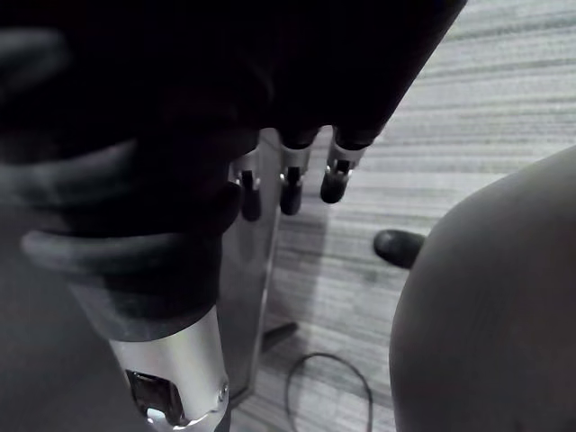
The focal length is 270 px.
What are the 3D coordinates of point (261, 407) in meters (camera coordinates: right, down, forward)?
(-0.048, 0.458, 0.669)

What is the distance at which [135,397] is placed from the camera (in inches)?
3.30

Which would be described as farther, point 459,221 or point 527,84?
point 527,84

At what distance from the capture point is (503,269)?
12.0 cm

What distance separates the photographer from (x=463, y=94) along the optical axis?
0.508m

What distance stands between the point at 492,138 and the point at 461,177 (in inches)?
3.32

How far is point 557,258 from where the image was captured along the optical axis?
0.106 metres

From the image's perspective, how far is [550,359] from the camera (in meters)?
0.095

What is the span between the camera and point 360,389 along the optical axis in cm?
56.9

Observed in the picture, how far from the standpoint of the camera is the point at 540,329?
0.101 m

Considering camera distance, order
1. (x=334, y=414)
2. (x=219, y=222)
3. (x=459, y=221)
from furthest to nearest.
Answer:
(x=334, y=414), (x=459, y=221), (x=219, y=222)

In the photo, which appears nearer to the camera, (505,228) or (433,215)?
(505,228)

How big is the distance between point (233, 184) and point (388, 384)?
0.634 m

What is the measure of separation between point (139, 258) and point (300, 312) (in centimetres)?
61.6

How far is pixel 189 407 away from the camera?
0.089m

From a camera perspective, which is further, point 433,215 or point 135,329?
point 433,215

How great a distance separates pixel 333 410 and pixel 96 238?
69.4cm

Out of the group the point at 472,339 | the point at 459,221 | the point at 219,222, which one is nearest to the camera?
the point at 219,222

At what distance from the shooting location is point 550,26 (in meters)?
0.442

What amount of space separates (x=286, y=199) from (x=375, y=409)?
0.585 m

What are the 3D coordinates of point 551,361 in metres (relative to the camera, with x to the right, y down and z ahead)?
(0.099, 0.050, 0.095)

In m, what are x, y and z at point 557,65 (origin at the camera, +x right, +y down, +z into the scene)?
(0.471, -0.269, 0.442)

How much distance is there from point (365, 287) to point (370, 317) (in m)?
0.062
